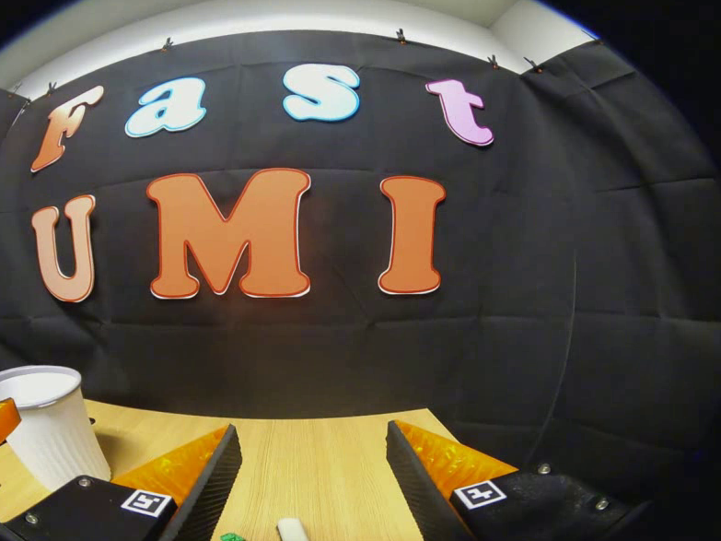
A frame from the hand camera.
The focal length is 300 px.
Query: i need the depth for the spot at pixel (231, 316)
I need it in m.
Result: 0.509 m
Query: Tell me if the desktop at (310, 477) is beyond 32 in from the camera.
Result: No
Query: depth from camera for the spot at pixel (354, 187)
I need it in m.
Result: 0.572 m
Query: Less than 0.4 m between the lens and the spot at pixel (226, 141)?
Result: No
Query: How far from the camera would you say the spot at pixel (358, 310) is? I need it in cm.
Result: 58.1 cm
